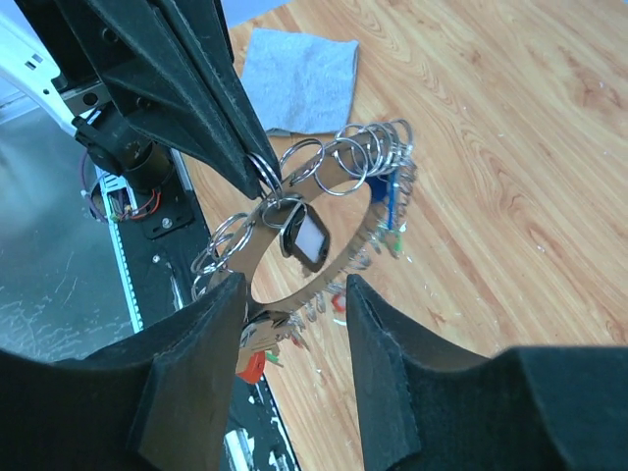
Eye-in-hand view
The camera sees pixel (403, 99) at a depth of 56.0 cm.
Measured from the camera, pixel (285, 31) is 65.3 cm away.
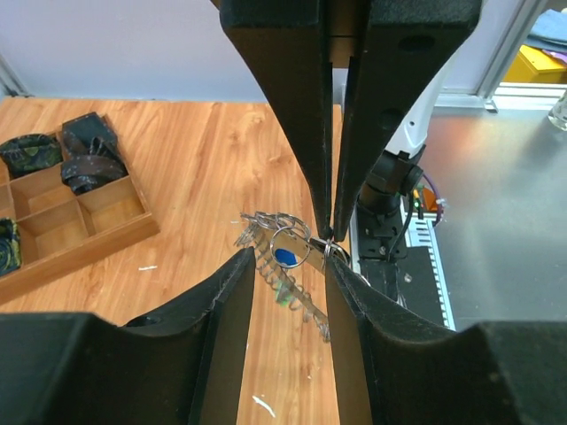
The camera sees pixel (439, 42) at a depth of 7.4 cm.
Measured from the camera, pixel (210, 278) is 10.8 cm away.
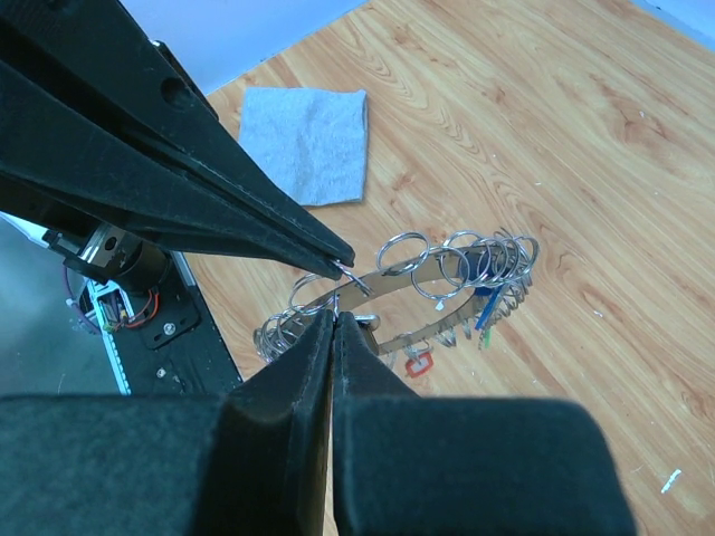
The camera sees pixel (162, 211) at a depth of 12.2 cm.
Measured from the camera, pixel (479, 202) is 51.9 cm away.
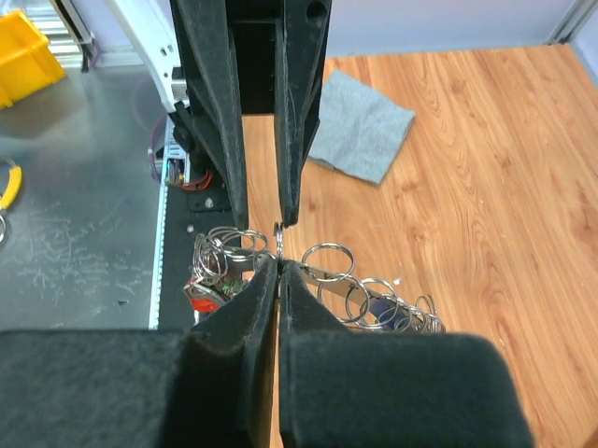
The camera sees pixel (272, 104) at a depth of 19.3 cm.
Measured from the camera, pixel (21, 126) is 65.6 cm away.
